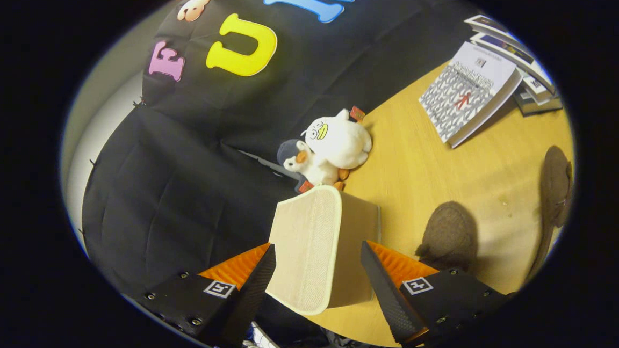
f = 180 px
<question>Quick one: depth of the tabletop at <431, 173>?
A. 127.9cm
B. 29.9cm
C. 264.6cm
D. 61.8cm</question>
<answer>B. 29.9cm</answer>
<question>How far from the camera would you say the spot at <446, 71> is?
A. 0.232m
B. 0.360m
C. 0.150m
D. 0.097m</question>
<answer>A. 0.232m</answer>
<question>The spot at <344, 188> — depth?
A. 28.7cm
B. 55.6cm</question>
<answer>B. 55.6cm</answer>
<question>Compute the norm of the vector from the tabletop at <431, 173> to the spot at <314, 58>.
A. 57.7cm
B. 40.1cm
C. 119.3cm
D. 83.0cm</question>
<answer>A. 57.7cm</answer>
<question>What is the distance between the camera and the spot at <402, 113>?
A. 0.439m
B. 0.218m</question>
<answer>A. 0.439m</answer>
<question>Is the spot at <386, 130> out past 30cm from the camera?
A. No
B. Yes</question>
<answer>B. Yes</answer>
